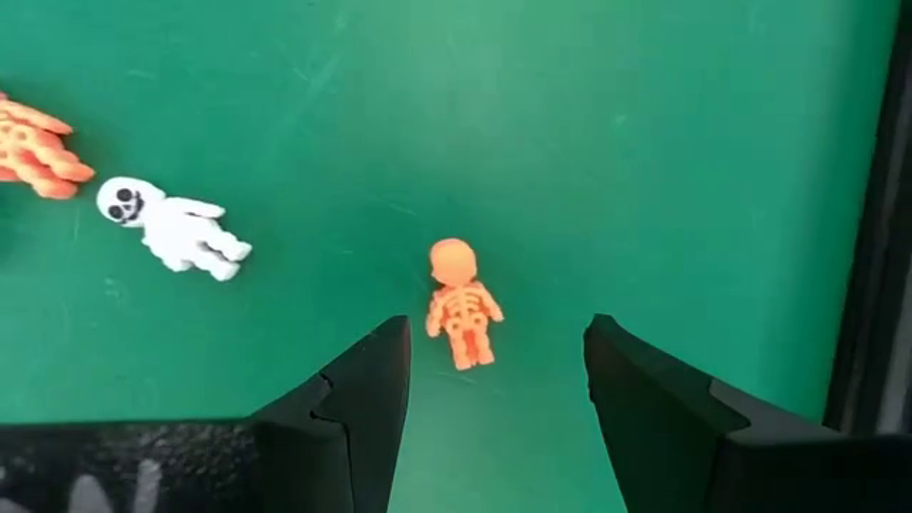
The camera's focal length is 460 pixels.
Pulling the white skeleton figurine located at (x=171, y=227) toward the side edge of the photo it's farthest from: right or left?
Answer:
Right
If crop_x is updated from the tiny orange skeleton figurine located at (x=459, y=302)'s center x to the white skeleton figurine located at (x=171, y=227)'s center x, does the crop move toward the right or left?
Answer:
Left
